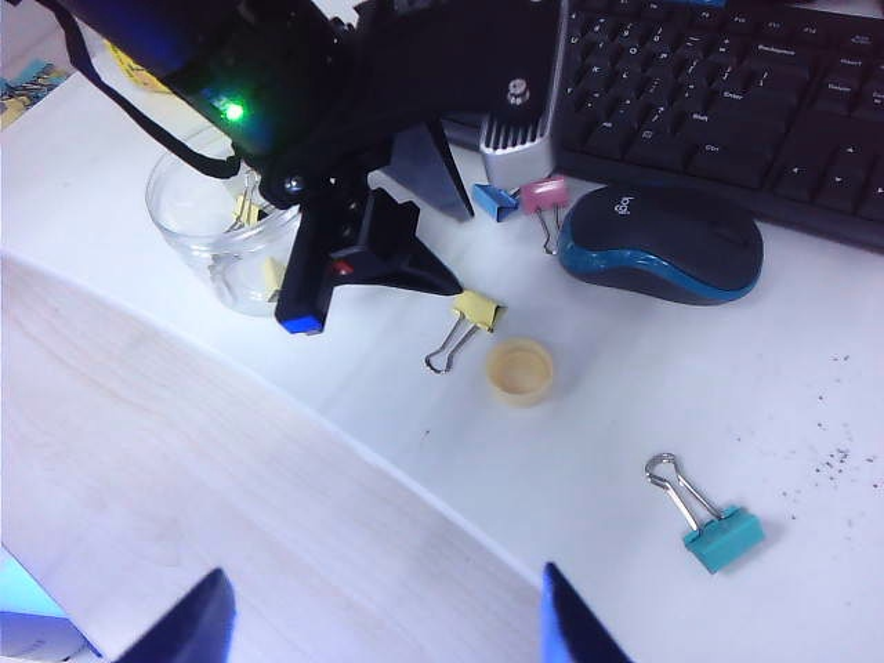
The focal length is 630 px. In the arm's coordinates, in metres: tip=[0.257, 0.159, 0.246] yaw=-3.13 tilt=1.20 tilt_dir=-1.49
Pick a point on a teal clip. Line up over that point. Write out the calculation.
Teal clip: at (732, 532)
Going straight down, the gripper lands: below the image
Error right in the image ~ 0.088 m
Error up in the image ~ 0.057 m
Image right, in the arm's axes = (cos(yaw), sin(yaw)) = (cos(-3.13), sin(-3.13)) = (-1.000, -0.012)
Image up, in the arm's axes = (-sin(yaw), cos(yaw)) = (0.012, -1.000)
Move = error right * image right + error up * image up = 0.088 * (-1.000, -0.012) + 0.057 * (0.012, -1.000) = (-0.087, -0.058) m
New position = tip + move = (0.257, 0.159) + (-0.087, -0.058) = (0.170, 0.101) m
Distance to move = sqrt((-0.087)**2 + (-0.058)**2) = 0.105 m
Lined up before the move (within 0.02 m)? 0.105 >= 0.02, so no
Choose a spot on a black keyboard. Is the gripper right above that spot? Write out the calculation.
Black keyboard: at (750, 102)
Going straight down, the gripper lands: below the image
Error right in the image ~ 0.144 m
Error up in the image ~ 0.278 m
Image right, in the arm's axes = (cos(yaw), sin(yaw)) = (cos(-3.13), sin(-3.13)) = (-1.000, -0.012)
Image up, in the arm's axes = (-sin(yaw), cos(yaw)) = (0.012, -1.000)
Move = error right * image right + error up * image up = 0.144 * (-1.000, -0.012) + 0.278 * (0.012, -1.000) = (-0.141, -0.280) m
New position = tip + move = (0.257, 0.159) + (-0.141, -0.280) = (0.116, -0.121) m
Distance to move = sqrt((-0.141)**2 + (-0.280)**2) = 0.313 m
Lined up (within 0.02 m)? 0.313 >= 0.02, so no
